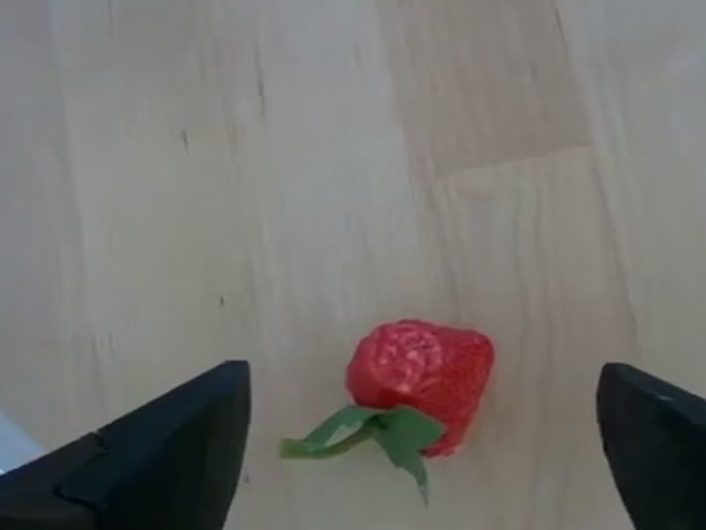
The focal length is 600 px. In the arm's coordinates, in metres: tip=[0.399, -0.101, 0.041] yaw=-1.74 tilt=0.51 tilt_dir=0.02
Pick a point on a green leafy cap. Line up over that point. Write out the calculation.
Green leafy cap: at (405, 434)
Where the gripper would land: (422, 392)
Gap right in the picture ≈ -0.004 m
Gap up in the picture ≈ -0.009 m
Picture right, in the arm's axes = (cos(yaw), sin(yaw)) = (cos(-1.74), sin(-1.74)) = (-0.168, -0.986)
Picture up, in the arm's axes = (-sin(yaw), cos(yaw)) = (0.986, -0.168)
Move = gap right × picture right + gap up × picture up = -0.004 × (-0.168, -0.986) + (-0.009) × (0.986, -0.168) = (-0.008, 0.005) m
New position = tip + move = (0.399, -0.101) + (-0.008, 0.005) = (0.391, -0.096) m
Length of the move = √((-0.008)² + 0.005²) = 0.009 m
Lined up to begin with (within 0.02 m)? 0.009 < 0.02, so yes
